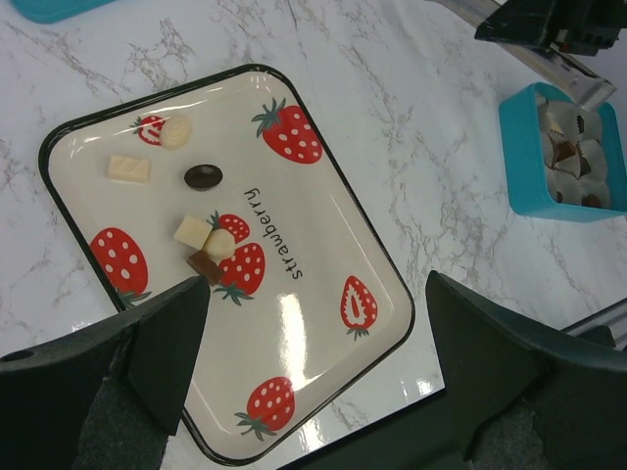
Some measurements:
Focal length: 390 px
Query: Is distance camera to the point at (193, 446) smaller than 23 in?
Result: yes
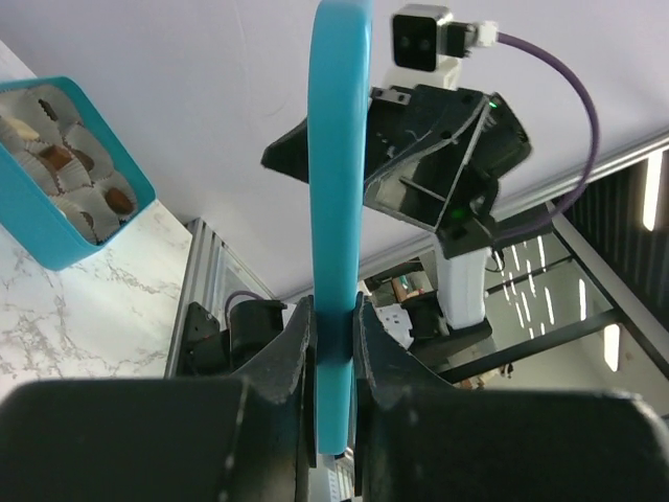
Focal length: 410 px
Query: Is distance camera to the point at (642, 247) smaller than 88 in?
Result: no
